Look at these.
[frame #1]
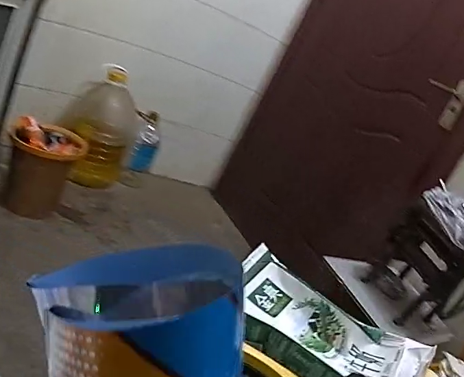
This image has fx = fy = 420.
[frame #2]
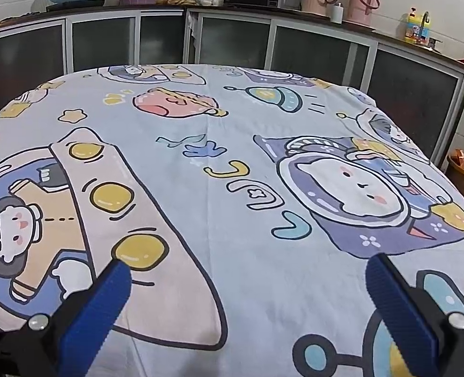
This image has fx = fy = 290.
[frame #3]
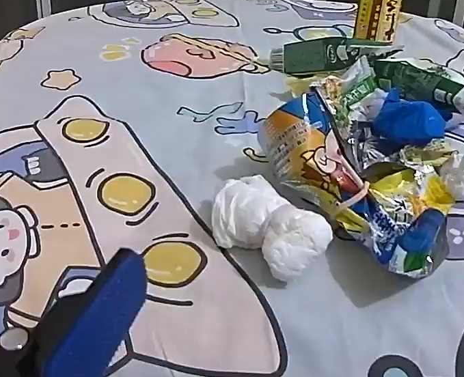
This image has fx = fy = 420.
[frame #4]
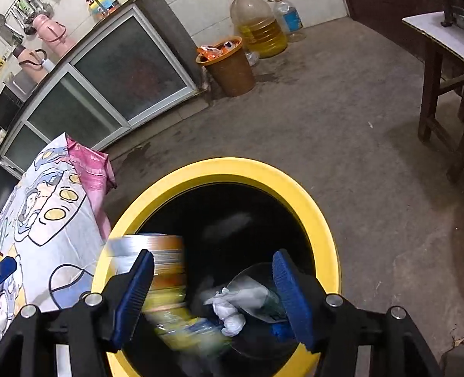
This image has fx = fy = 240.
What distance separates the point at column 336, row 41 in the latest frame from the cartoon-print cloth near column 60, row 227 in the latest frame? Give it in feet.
5.2ft

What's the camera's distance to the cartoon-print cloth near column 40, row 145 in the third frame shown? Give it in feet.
1.2ft

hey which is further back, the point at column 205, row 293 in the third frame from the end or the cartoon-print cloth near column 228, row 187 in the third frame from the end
the cartoon-print cloth near column 228, row 187 in the third frame from the end

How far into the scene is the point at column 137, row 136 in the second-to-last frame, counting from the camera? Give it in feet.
1.3ft

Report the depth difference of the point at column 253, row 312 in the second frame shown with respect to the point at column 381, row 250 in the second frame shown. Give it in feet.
-0.2ft

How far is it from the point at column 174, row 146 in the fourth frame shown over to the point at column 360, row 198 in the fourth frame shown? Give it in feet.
3.0ft

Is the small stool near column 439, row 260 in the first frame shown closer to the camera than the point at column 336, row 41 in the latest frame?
yes

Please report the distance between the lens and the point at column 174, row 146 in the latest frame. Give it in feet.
3.9ft

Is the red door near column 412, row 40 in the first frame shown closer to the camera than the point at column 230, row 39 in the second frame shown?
yes

